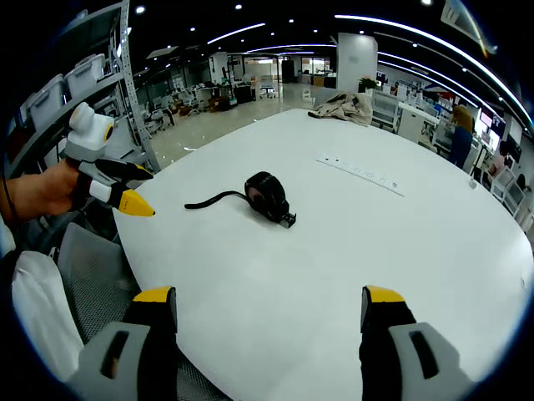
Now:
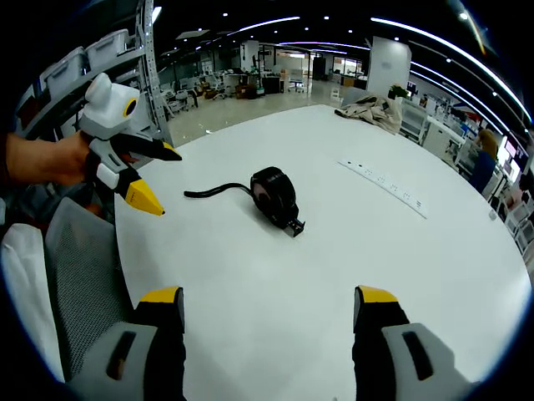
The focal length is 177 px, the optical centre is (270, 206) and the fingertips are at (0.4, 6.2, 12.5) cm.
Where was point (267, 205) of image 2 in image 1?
[262, 203]
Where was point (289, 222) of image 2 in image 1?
[282, 216]
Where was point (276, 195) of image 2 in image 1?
[269, 194]
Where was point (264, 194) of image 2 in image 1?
[258, 195]
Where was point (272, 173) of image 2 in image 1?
[263, 177]
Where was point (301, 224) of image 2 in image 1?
[293, 216]
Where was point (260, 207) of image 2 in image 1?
[255, 207]
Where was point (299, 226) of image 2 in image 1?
[292, 218]
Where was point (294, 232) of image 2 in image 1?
[288, 223]
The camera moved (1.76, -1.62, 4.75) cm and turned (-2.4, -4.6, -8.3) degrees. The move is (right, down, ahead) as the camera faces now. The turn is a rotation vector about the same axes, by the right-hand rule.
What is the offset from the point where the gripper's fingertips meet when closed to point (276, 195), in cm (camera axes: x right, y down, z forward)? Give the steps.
In image 1: (269, 194)
Lens distortion: too large to triangulate
Depth by eye: about 26.7 cm
Right of the camera = (x - centre x) * depth / focal length = (276 - 270) * 26.7 / 177 = 0.9 cm
Down from the camera = (y - centre y) * depth / focal length = (195 - 206) * 26.7 / 177 = -1.7 cm
Offset = (right, down, depth) - fingertips = (0.9, -1.7, 26.7) - (0.4, 6.2, 12.5) = (0.5, -7.9, 14.2) cm
Between the fingers? no
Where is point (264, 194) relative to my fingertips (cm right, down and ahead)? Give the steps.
In image 1: (258, 195)
Lens distortion: small
Without the rotation = (258, 195) rotated by (2.4, 4.6, 8.3) degrees = (274, 187)
Disparity in x = 274 - 264 = 10 px
Pixels from centre = 274 - 270 = 4 px
Depth = (focal length * move right - pixels from centre * move ahead) / disparity = (177 * 1.76 - 4 * 4.75) / 10 = (311.52 - 19) / 10 = 292.52 / 10 = 29.3 cm
Right of the camera = (x - centre x) * depth / focal length = (264 - 270) * 29.3 / 177 = -1.0 cm
Down from the camera = (y - centre y) * depth / focal length = (194 - 206) * 29.3 / 177 = -2.0 cm
Offset = (right, down, depth) - fingertips = (-1.0, -2.0, 29.3) - (0.4, 6.2, 12.5) = (-1.4, -8.2, 16.8) cm
Between the fingers? no
